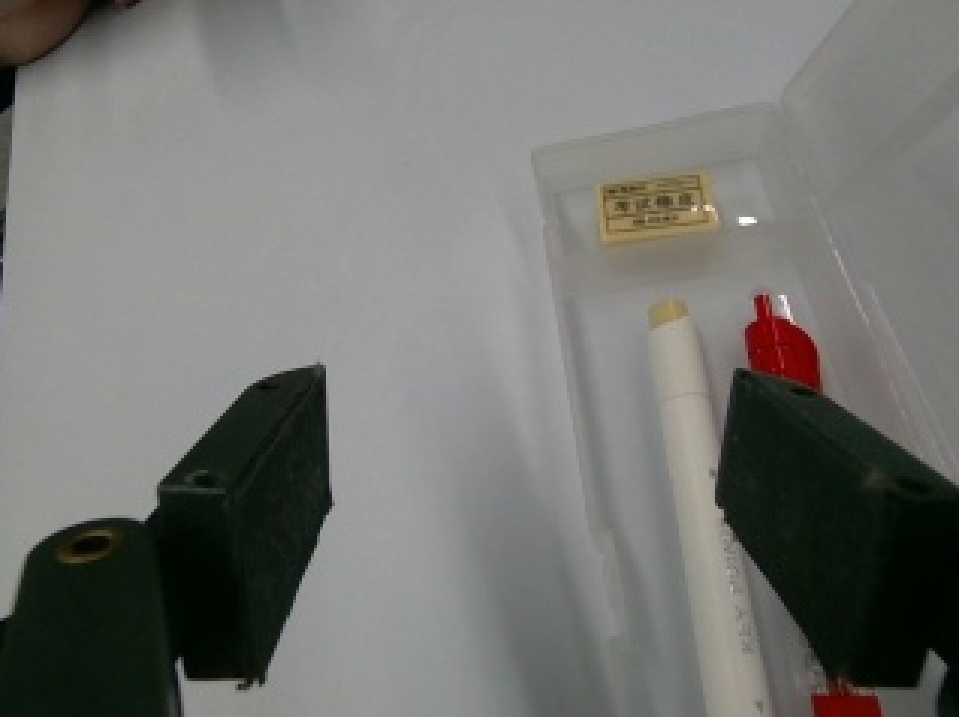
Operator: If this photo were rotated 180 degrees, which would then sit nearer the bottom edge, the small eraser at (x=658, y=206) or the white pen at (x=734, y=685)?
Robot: The small eraser.
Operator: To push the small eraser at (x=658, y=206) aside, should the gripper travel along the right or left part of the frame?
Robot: Right.
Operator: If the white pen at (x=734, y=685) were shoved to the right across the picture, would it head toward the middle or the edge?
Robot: The edge.
